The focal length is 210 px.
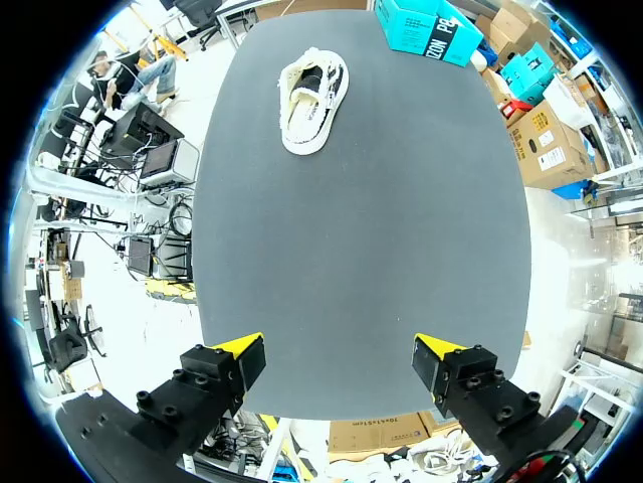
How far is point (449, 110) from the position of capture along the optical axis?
32.7 centimetres

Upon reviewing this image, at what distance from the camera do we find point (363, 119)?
1.079 ft

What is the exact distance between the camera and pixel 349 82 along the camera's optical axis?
0.330m

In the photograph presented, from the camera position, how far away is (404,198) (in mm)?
326

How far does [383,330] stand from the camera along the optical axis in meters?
0.323

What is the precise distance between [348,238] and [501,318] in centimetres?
35.4

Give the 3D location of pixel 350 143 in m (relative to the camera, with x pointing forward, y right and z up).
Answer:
(0.329, 0.025, 0.195)

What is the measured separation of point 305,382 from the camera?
0.325 meters

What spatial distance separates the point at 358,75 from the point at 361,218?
1.084 ft

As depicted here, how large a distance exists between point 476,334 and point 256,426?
150.1 centimetres

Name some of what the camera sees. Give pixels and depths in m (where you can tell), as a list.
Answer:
- shoe (314, 89): 0.269 m
- shoebox (432, 25)

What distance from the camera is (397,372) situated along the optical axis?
0.322 metres

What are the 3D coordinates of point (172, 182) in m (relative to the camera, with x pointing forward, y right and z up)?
(0.919, -0.968, 0.437)

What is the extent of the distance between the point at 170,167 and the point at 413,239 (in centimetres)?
119.1

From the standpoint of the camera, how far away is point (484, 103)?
1.071ft
